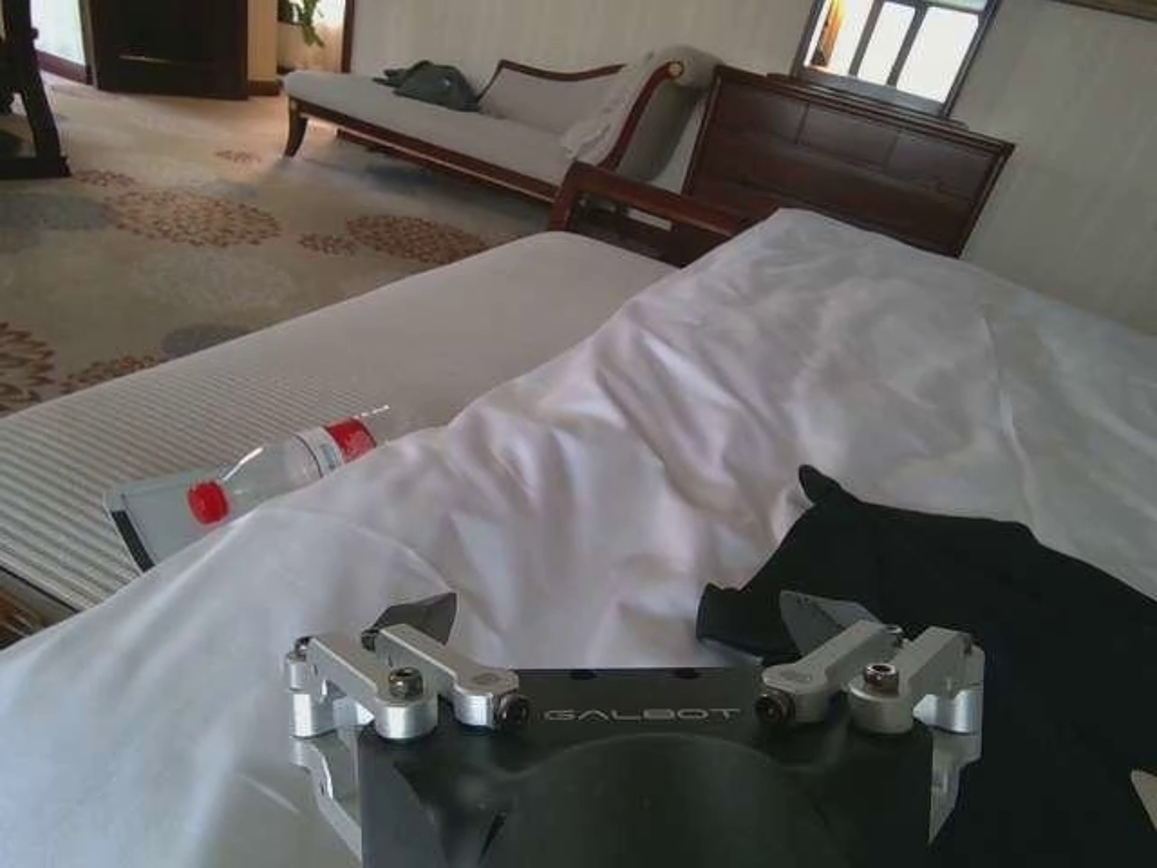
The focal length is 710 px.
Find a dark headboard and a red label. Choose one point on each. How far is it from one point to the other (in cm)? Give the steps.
Dark headboard: at (785, 143), depth ~ 278.2 cm
Red label: at (351, 434), depth ~ 62.2 cm
Difference in the image plane ~ 153.6 cm
Depth difference = 278.2 - 62.2 = 216.0 cm
Straight-line distance = sqrt(difference in the image plane**2 + depth difference**2) = sqrt(153.6**2 + 216.0**2) = 265.0 cm
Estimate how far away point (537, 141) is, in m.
3.04
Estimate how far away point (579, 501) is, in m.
0.43
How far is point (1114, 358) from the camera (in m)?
1.03
